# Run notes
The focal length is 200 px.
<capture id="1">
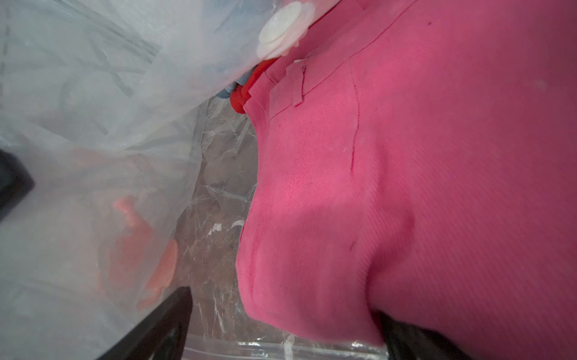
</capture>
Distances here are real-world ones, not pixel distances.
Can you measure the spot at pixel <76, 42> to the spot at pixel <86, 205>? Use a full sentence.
The spot at pixel <76, 42> and the spot at pixel <86, 205> are 387 millimetres apart.
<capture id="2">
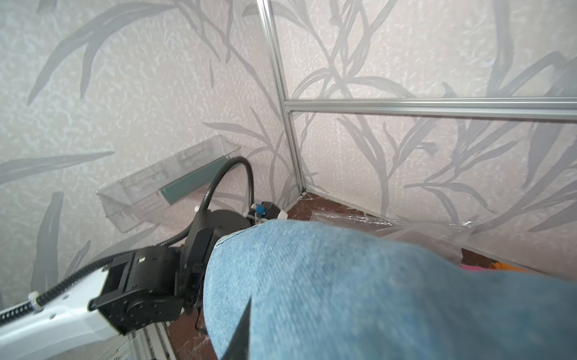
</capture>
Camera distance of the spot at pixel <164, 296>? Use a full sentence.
The range from the camera to the spot at pixel <164, 296> is 225 millimetres.
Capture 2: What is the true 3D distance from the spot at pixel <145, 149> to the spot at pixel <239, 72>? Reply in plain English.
Straight-line distance, the spot at pixel <145, 149> to the spot at pixel <239, 72>: 370 millimetres.
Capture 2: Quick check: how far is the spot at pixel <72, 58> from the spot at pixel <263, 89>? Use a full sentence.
The straight-line distance between the spot at pixel <72, 58> and the spot at pixel <263, 89> is 502 millimetres.
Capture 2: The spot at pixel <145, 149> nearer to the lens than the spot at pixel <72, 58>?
No.
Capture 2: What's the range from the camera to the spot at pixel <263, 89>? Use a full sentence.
In camera coordinates, the spot at pixel <263, 89> has a depth of 753 millimetres.
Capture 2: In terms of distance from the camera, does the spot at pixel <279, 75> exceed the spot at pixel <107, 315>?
Yes.
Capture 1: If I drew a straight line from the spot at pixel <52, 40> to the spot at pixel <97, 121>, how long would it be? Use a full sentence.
The spot at pixel <52, 40> and the spot at pixel <97, 121> sit about 193 millimetres from each other.
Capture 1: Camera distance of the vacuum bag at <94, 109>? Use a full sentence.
The camera is separated from the vacuum bag at <94, 109> by 504 millimetres.
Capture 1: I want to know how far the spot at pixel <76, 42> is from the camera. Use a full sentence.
The camera depth at the spot at pixel <76, 42> is 506 millimetres.
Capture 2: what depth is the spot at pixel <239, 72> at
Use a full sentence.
The image puts the spot at pixel <239, 72> at a depth of 678 millimetres.
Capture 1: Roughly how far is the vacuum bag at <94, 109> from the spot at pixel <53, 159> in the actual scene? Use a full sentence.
The segment joining the vacuum bag at <94, 109> and the spot at pixel <53, 159> has a length of 142 millimetres.
